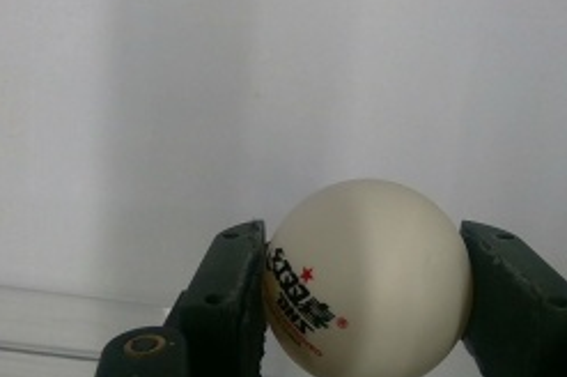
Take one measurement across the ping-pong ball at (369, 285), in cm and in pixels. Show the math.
Actual span: about 3.2 cm
Endpoints: (267, 285), (469, 285)
Apparent span = 469 - 267 = 202 px
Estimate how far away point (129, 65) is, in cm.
23.4
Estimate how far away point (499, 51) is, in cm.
21.4
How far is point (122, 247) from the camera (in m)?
0.249
